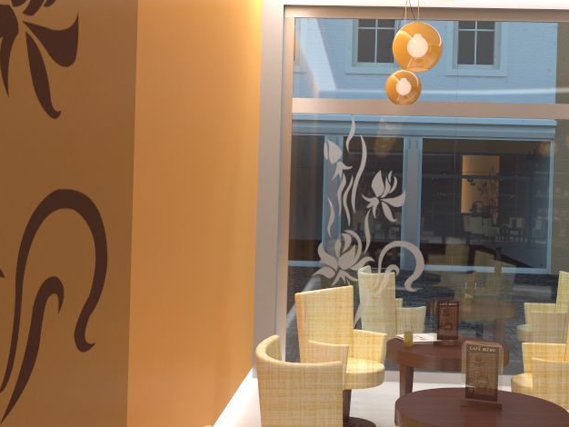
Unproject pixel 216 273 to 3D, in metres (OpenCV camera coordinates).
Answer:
(-0.47, 0.42, 5.63)

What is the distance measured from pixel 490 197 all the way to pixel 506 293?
2.99 ft

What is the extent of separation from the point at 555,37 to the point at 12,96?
6.11m

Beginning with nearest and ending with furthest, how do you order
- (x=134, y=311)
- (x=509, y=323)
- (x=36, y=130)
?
(x=36, y=130), (x=134, y=311), (x=509, y=323)

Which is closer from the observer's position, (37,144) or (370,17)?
(37,144)

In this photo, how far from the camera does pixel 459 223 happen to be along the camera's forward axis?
7.46 metres

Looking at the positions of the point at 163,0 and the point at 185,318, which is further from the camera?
the point at 185,318

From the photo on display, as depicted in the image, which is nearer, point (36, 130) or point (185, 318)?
point (36, 130)

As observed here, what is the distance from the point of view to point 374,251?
24.8 ft

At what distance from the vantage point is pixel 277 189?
7.54 metres

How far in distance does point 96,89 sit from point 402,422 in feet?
7.04

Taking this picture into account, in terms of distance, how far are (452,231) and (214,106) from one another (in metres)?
3.05

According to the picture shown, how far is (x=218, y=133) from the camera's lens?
5533 mm

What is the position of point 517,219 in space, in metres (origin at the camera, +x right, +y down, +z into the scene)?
(2.17, 0.06, 7.40)

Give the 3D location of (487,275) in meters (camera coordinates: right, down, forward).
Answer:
(1.90, 0.58, 7.44)

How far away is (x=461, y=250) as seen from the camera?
746 cm

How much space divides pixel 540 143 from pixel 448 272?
147cm

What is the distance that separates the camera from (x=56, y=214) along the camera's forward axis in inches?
107

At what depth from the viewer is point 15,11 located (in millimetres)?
2349

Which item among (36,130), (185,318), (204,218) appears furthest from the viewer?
(204,218)

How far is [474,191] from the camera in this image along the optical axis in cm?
744

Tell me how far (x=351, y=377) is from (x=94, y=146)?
329 centimetres

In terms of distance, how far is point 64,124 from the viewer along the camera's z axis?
108 inches
